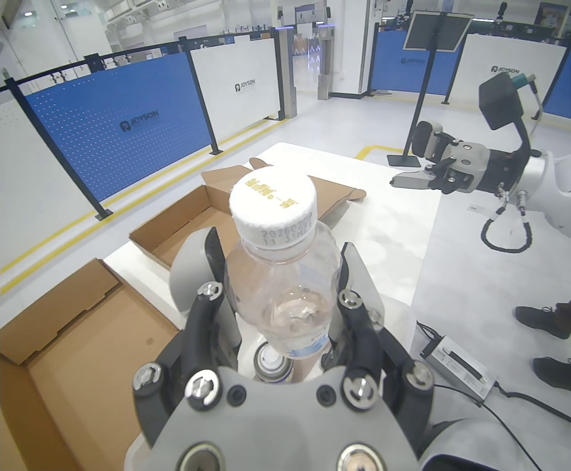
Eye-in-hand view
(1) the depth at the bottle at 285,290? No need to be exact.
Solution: 0.10 m
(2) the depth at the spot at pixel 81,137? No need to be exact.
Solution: 1.65 m
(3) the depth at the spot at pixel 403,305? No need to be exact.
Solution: 0.26 m
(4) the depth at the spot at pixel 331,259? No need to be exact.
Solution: 0.11 m
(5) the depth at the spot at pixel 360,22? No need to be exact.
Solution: 3.05 m
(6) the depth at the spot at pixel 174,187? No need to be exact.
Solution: 2.23 m
